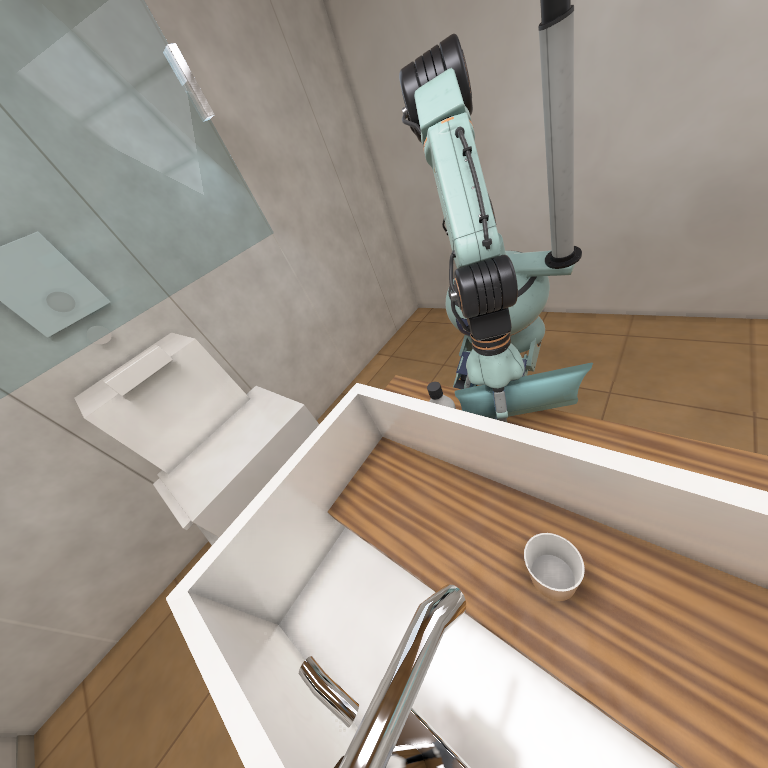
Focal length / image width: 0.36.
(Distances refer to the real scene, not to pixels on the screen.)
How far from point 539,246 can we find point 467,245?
1698mm

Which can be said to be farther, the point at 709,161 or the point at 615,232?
the point at 615,232

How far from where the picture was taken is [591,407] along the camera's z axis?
1.41 meters

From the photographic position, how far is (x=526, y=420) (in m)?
0.61

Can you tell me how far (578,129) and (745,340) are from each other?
1232 mm

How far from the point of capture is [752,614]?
336mm

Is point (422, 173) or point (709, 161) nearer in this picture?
point (709, 161)

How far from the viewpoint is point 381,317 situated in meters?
2.33

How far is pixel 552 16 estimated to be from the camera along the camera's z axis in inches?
19.40

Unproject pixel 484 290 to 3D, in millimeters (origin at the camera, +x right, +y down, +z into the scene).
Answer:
(133, -124, 397)

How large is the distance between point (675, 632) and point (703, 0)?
180.4 cm

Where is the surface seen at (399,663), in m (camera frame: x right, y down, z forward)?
(0.010, 0.174, 0.187)

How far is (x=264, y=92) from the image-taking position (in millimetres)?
1416

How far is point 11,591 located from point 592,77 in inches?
117.50

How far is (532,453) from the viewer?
42.2cm

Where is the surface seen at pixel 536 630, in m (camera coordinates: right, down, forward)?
(0.197, 0.318, 0.387)

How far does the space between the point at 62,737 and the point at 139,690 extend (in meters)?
0.32

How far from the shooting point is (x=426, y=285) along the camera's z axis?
96.37 inches

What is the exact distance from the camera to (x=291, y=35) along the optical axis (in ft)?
4.78

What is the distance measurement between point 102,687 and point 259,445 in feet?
4.30

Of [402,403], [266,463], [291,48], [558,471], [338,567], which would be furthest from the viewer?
[291,48]

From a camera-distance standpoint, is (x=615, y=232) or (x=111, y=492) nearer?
(x=111, y=492)

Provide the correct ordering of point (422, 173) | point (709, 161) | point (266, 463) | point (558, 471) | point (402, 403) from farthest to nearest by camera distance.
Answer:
point (422, 173), point (709, 161), point (266, 463), point (402, 403), point (558, 471)
